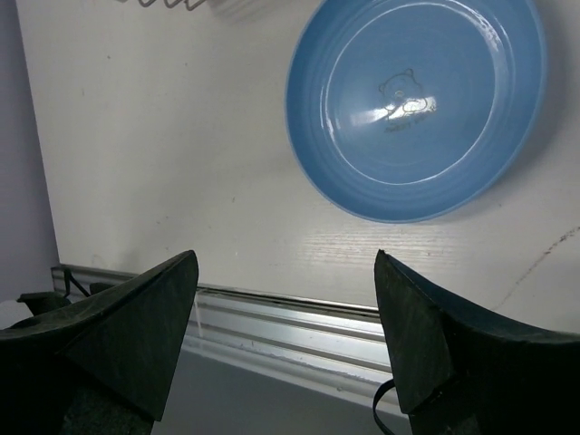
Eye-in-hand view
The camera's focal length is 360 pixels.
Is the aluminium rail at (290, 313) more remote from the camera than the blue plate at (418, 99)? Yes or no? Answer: Yes
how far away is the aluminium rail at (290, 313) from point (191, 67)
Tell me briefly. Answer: ~316 millimeters
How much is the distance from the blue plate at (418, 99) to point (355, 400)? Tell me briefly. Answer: Roughly 292 millimeters.
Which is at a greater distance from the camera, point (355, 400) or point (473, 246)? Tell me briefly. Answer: Farther: point (355, 400)
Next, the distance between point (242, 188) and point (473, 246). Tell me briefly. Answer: 249 millimeters or so.
